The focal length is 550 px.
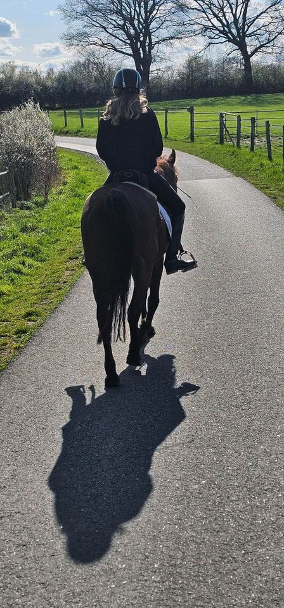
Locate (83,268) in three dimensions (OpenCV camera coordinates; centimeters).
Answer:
(-94, -58, 898)

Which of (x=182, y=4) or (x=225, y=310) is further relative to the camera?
(x=182, y=4)

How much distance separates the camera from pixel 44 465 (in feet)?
12.2

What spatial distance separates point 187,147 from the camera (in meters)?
28.7

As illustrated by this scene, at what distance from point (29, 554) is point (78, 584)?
1.16 feet

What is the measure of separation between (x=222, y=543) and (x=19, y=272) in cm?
662

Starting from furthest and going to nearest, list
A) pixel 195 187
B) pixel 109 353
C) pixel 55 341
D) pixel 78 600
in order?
pixel 195 187
pixel 55 341
pixel 109 353
pixel 78 600

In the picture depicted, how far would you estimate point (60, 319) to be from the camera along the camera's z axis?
6633mm

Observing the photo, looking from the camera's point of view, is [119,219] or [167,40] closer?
[119,219]

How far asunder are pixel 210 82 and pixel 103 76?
12359 millimetres

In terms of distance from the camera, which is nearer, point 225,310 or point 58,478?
point 58,478

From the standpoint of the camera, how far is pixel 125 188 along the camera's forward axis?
4777mm

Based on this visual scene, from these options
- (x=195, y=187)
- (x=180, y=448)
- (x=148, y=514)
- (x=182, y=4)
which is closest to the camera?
(x=148, y=514)

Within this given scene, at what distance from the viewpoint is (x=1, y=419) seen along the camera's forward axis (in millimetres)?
4352

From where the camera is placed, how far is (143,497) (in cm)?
334

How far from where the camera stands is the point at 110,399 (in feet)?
15.1

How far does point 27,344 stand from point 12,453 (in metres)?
2.14

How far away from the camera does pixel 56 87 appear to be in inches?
2454

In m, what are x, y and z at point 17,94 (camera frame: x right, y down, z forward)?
(-13.74, -23.17, 60.84)

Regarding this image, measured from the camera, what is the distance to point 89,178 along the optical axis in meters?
19.1

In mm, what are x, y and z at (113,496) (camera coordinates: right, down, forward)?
(-171, 1173, 3352)

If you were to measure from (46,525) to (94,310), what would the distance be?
13.1 ft

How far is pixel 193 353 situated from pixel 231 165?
56.4 feet
